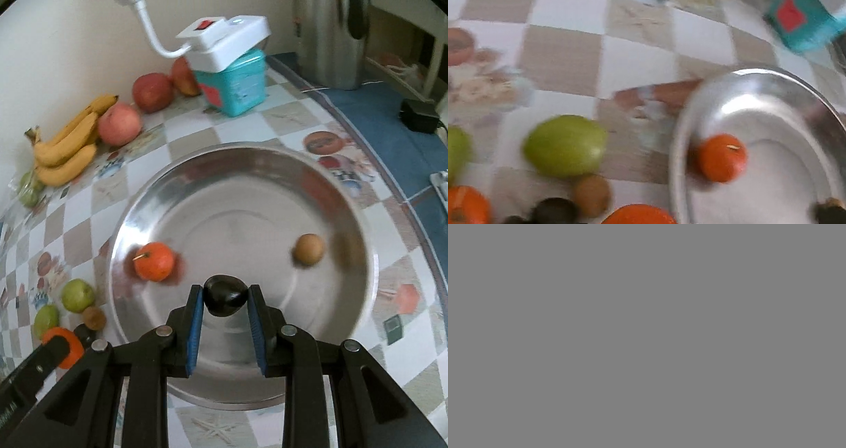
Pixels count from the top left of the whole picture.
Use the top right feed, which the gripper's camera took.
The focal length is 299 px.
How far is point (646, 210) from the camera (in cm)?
11.7
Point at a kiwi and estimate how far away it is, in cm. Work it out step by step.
Position in the image: (592, 196)
Edge pixels: (575, 204), (611, 187)
Size in pixels = √((611 - 575)² + (204 - 187)²) = 40 px
Physical size ≈ 2.3 cm
Distance = focal length · physical size / size in pixels = 299 · 2.3 / 40 = 17.2 cm
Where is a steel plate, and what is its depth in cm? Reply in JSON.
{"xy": [789, 102], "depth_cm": 26.1}
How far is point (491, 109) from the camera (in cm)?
19.1
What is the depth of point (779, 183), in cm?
24.1
